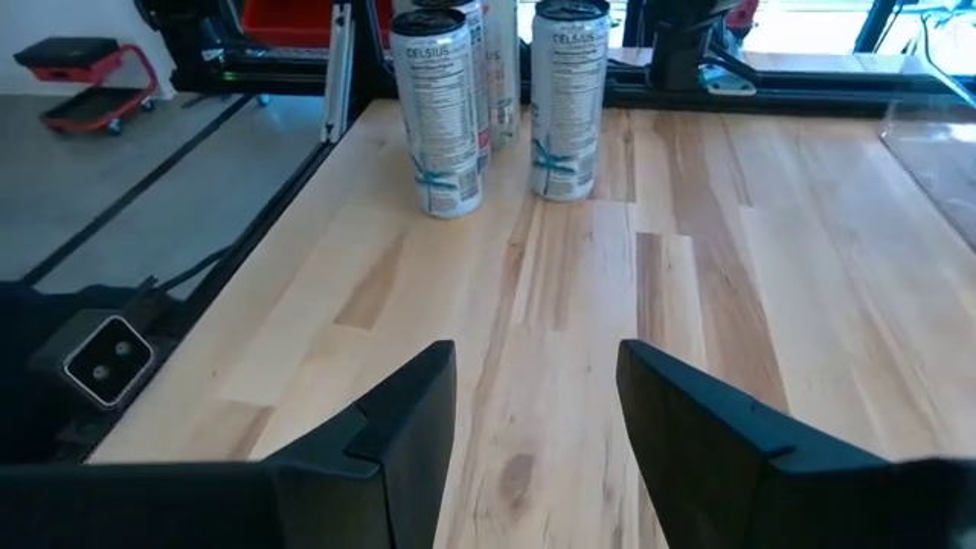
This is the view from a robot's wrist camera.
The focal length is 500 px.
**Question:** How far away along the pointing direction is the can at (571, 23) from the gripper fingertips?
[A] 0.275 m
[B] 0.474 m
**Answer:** A

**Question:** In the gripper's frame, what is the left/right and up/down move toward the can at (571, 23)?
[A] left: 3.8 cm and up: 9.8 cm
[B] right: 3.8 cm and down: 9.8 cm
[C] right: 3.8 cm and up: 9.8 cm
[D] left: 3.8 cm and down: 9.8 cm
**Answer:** C

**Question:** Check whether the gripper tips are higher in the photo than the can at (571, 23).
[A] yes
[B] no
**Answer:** B

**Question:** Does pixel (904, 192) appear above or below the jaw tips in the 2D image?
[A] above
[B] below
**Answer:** A

